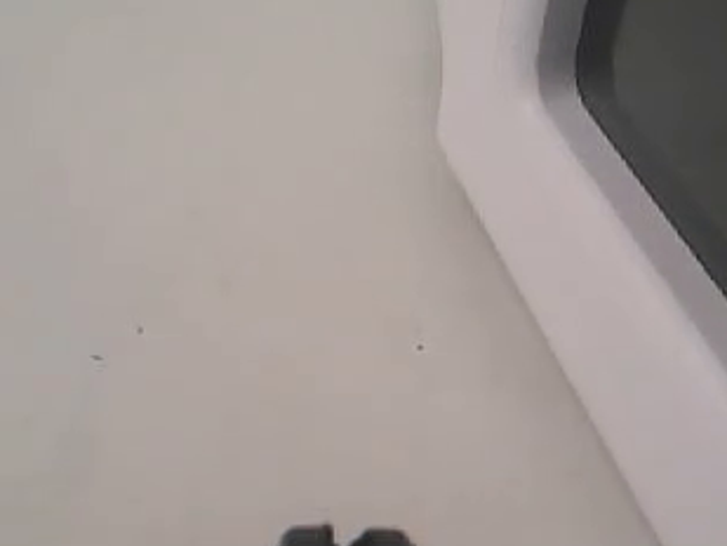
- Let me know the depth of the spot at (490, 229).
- Depth: 351 mm.
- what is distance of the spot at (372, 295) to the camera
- About 340 mm from the camera.
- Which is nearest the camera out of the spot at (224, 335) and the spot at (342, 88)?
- The spot at (224, 335) is closest.
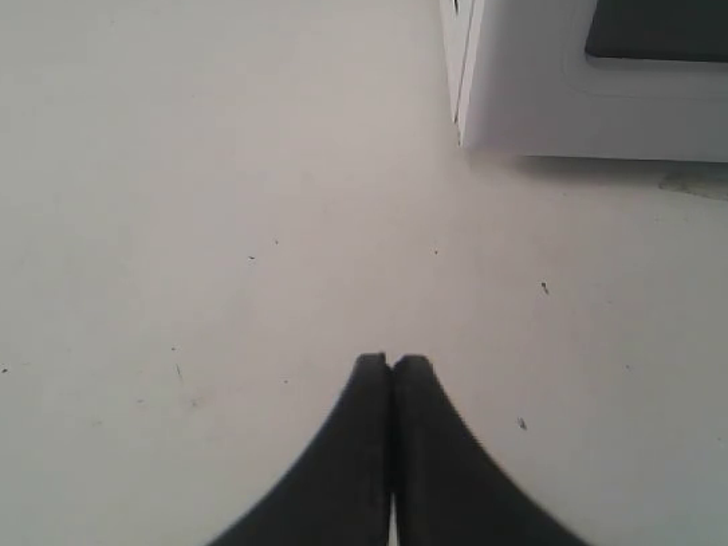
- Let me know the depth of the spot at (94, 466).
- Depth: 241 mm.
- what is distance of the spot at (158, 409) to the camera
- About 257 mm from the camera.
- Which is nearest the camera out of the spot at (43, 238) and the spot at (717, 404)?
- The spot at (717, 404) is closest.
